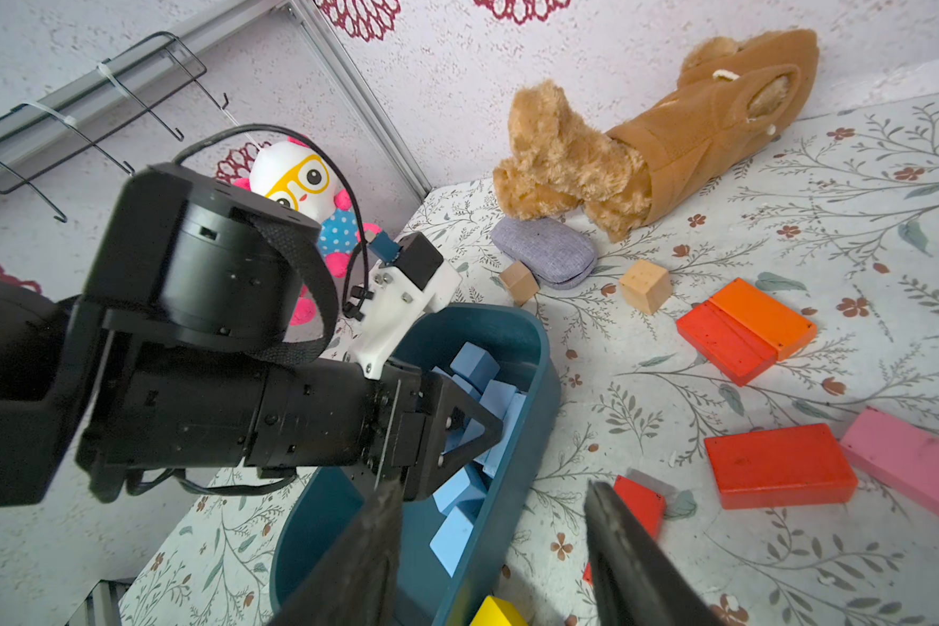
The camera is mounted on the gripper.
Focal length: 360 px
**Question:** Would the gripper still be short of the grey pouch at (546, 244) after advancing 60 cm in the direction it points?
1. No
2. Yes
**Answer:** 1. No

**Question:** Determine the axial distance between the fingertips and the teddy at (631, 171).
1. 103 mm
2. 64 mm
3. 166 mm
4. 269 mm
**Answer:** 4. 269 mm

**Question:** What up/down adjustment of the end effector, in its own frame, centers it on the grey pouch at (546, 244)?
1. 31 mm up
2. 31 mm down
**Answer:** 2. 31 mm down

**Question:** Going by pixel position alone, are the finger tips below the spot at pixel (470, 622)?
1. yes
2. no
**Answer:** 2. no

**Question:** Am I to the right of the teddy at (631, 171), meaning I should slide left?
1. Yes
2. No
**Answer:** 2. No

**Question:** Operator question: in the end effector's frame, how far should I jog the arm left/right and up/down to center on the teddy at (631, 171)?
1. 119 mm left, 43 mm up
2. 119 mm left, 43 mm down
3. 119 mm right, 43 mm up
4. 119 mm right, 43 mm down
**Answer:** 3. 119 mm right, 43 mm up

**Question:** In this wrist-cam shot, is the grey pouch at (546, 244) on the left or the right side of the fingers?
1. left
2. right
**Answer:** 2. right

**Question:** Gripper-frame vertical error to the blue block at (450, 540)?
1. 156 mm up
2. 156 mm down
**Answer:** 2. 156 mm down

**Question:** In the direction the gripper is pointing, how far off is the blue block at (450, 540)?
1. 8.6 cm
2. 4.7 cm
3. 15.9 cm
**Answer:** 1. 8.6 cm

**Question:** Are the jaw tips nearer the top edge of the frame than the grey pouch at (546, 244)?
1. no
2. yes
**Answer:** 1. no

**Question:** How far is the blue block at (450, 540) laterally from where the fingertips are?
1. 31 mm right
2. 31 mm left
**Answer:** 2. 31 mm left

